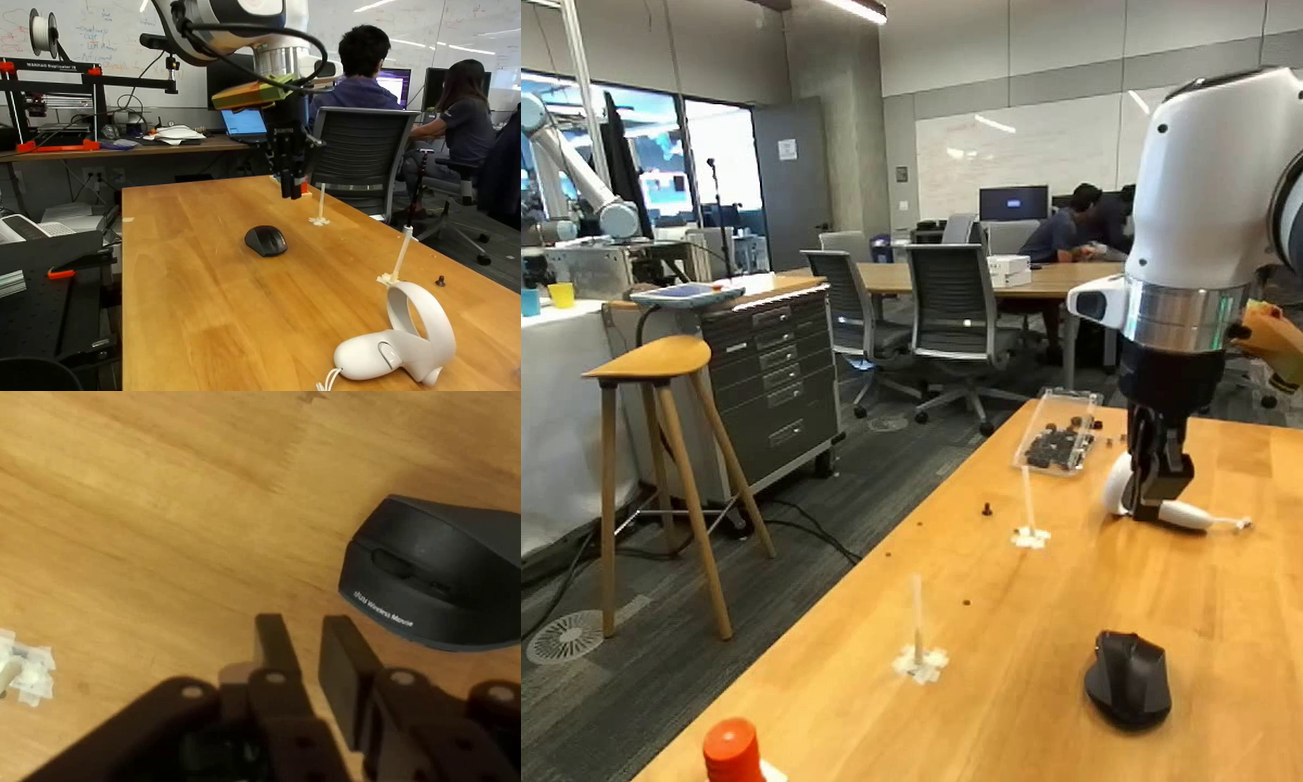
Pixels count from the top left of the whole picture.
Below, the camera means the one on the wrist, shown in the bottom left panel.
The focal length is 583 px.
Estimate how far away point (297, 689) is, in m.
0.123
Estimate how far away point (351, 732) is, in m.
0.143
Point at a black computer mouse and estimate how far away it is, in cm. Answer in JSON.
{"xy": [466, 577], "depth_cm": 25.4}
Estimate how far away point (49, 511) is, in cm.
31.8
